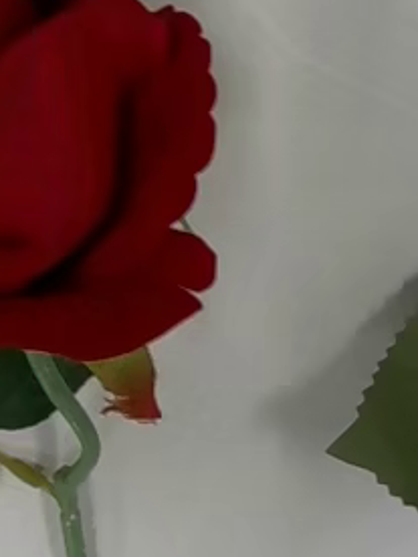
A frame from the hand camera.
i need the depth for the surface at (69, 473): 20.7 cm
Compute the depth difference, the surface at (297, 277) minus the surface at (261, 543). -4.4 cm
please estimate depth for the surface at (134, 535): 22.9 cm
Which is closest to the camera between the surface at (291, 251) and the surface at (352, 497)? the surface at (291, 251)
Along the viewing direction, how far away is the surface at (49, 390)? 17.8 cm
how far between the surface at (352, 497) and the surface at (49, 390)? 10.9 cm
